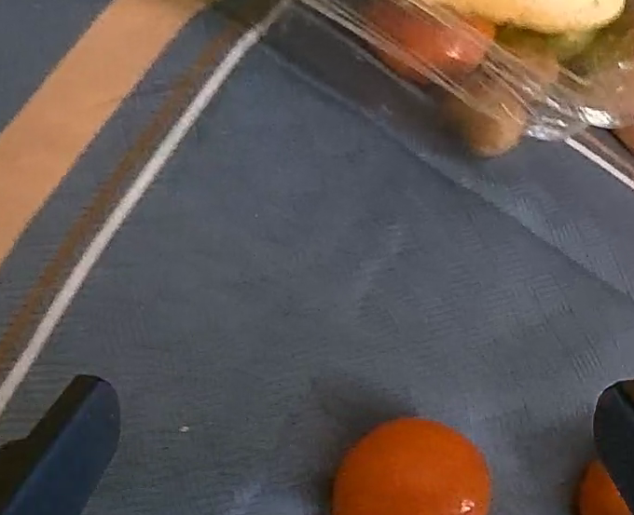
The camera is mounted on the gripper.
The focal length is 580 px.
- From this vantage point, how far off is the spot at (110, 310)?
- It's 13.8cm away.
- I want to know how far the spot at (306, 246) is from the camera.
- Close to 15.8cm.
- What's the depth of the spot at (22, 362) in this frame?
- I'd estimate 12.7cm.
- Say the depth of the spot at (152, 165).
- Somewhere near 15.4cm.
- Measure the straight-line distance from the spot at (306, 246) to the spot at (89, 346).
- roughly 6.4cm
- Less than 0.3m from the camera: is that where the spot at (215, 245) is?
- yep
